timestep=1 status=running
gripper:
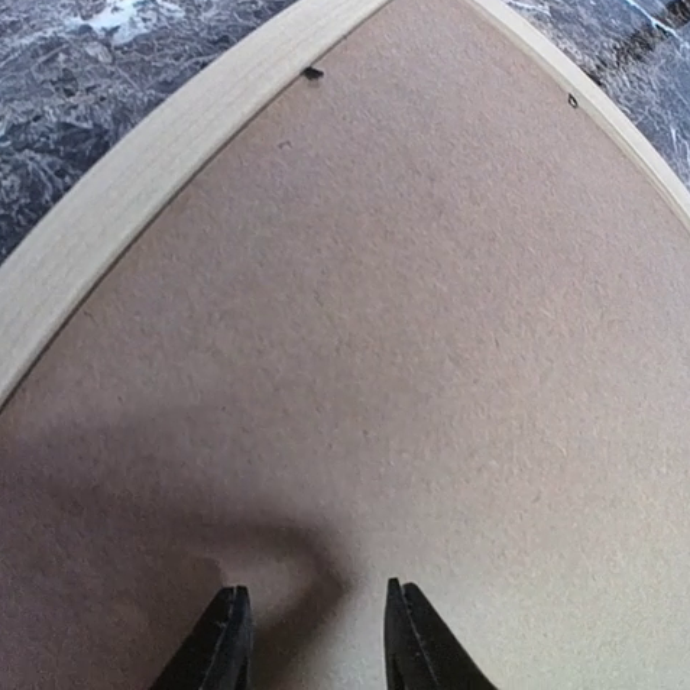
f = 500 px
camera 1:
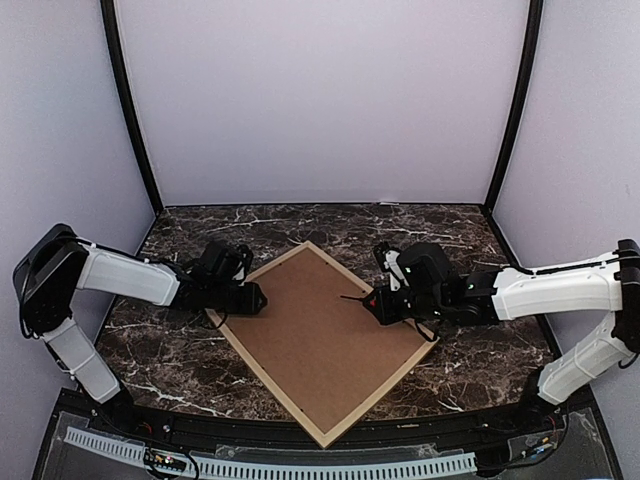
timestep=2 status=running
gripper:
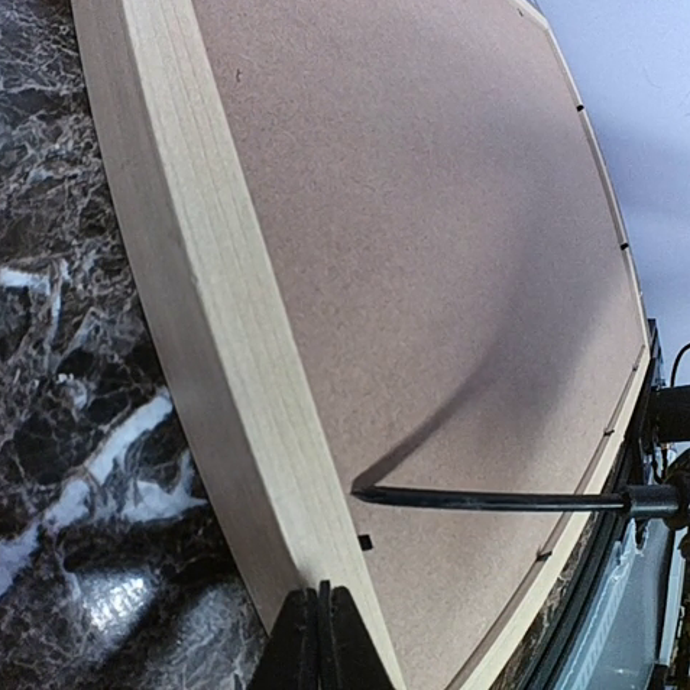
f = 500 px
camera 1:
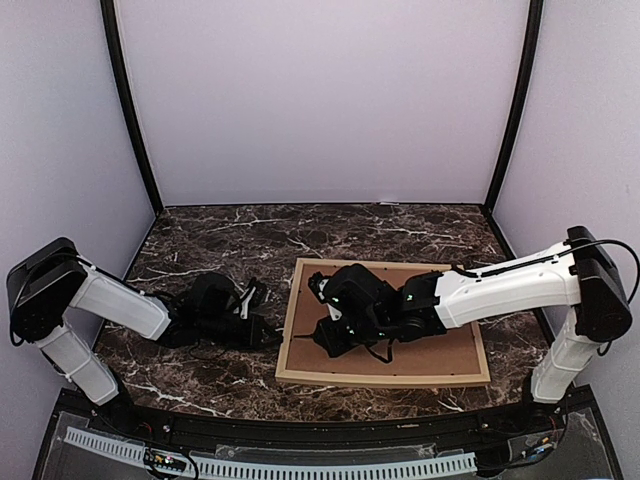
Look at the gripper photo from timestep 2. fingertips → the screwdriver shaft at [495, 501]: 0.048 m
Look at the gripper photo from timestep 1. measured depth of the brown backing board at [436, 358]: 0.124 m
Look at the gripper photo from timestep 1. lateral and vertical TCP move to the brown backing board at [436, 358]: Right: 0.030 m / up: 0.033 m
